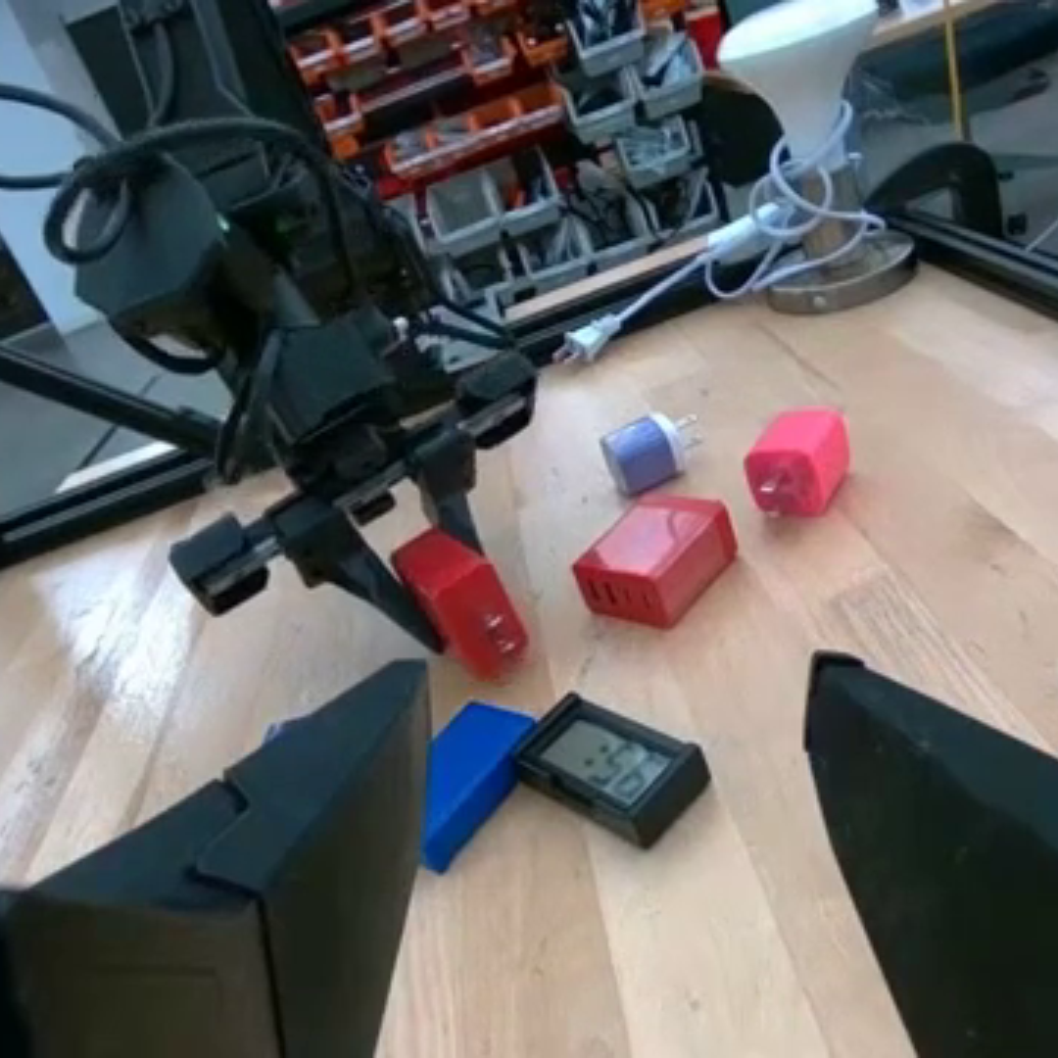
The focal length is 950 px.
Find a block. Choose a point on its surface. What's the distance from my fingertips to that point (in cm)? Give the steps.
Where the fingertips would meet: at (615, 699), depth: about 10.9 cm
Block: at (459, 598), depth: about 37.2 cm
Forward = object depth - fingertip depth = 37.2 - 10.9 = 26.3 cm
Right of the fingertips: about -3.5 cm
Down from the fingertips: about 0.5 cm
Distance = sqrt(forward^2 + right^2 + down^2) = sqrt(26.3^2 + (-3.5)^2 + 0.5^2) = 26.5 cm
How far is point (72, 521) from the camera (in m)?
0.725
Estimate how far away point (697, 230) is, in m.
2.274
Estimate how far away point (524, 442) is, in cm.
59.9
